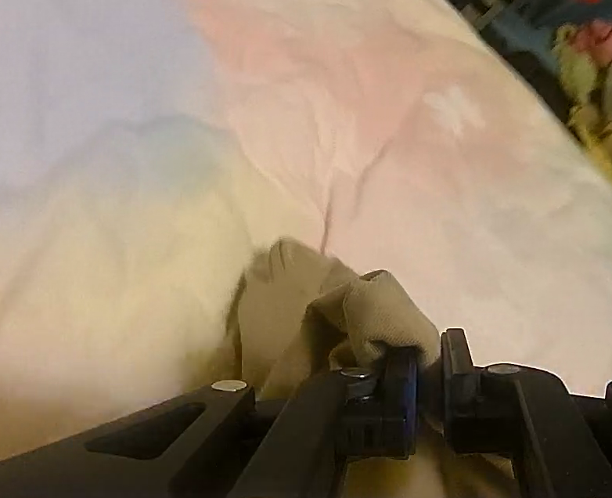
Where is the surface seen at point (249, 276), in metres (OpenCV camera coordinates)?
(-0.031, 0.015, 0.312)

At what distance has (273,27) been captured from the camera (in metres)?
0.431

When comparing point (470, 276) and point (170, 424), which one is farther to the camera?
point (470, 276)

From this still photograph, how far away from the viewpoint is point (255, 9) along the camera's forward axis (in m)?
0.429

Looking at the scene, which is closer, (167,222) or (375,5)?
(167,222)

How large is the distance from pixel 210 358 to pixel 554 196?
0.430 m

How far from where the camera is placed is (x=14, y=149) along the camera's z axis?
26.7 centimetres

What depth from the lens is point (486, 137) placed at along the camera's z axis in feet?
1.773

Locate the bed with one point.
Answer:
(32, 97)

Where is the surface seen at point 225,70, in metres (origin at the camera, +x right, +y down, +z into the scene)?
(-0.058, -0.120, 0.385)

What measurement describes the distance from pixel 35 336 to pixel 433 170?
1.113ft

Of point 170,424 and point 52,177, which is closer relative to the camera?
point 170,424

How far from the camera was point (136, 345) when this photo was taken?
264 mm

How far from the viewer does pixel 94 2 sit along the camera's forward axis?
334mm

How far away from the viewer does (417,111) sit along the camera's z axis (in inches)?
19.56

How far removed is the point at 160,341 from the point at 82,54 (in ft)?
0.568

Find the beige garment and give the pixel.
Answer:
(345, 308)

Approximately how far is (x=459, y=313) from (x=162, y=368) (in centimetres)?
22.4

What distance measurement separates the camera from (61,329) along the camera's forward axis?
24.7 cm
